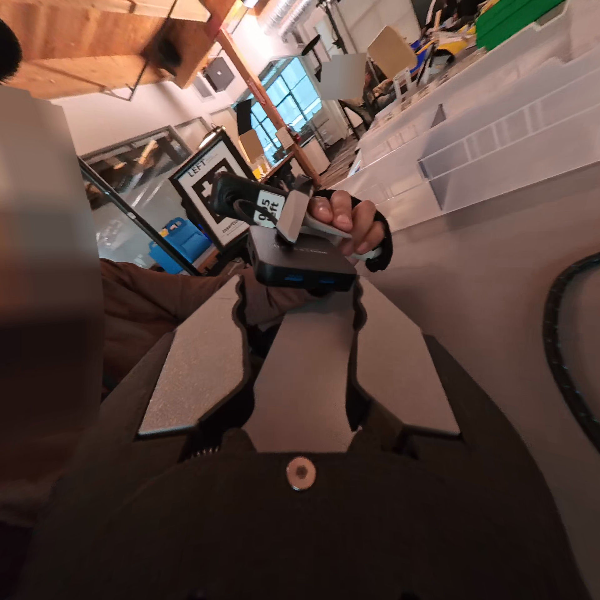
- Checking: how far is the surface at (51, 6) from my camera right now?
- 2.617 m
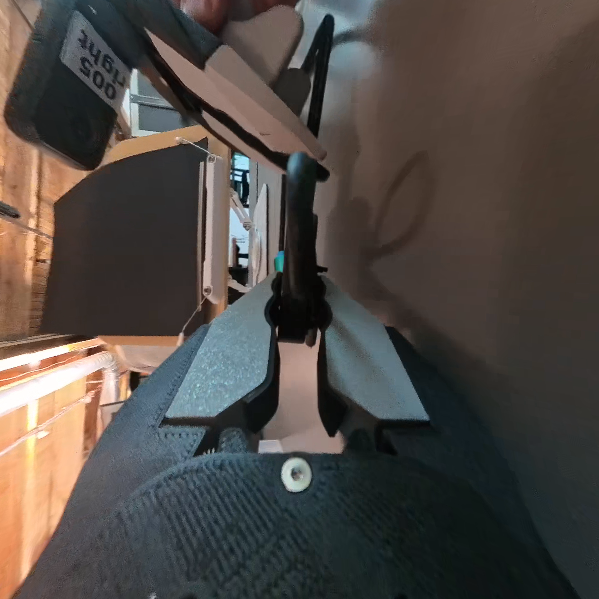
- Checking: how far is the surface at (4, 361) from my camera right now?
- 2.395 m
